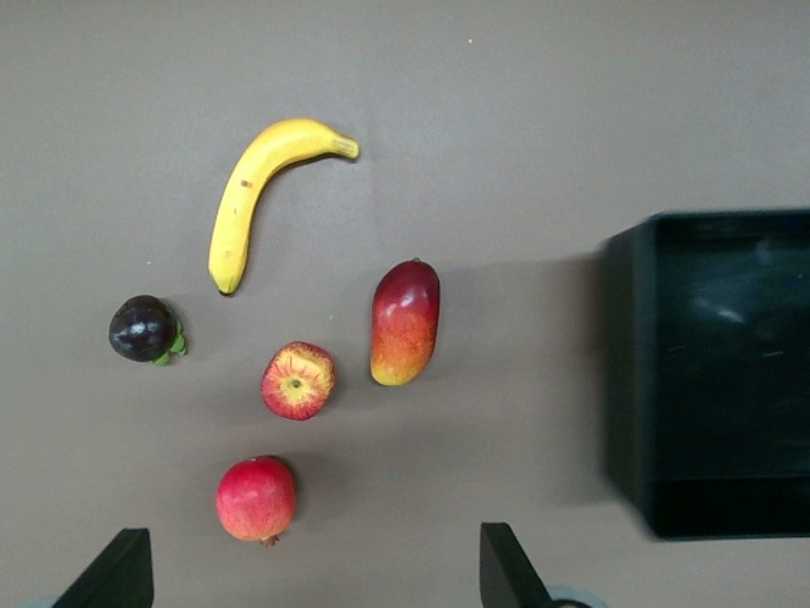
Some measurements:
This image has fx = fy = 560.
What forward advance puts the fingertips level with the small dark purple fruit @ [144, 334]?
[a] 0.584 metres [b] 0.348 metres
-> [b]
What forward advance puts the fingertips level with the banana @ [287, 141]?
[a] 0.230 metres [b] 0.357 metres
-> [b]
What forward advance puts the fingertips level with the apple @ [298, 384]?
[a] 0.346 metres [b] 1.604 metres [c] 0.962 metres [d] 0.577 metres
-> [a]
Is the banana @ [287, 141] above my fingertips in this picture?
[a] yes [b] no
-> [a]
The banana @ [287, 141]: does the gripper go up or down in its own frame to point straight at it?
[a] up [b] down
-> [a]
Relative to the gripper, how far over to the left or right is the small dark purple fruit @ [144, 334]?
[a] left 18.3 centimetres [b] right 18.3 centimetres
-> [a]
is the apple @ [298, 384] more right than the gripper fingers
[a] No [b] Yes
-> [a]
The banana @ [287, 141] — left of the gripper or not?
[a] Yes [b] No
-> [a]
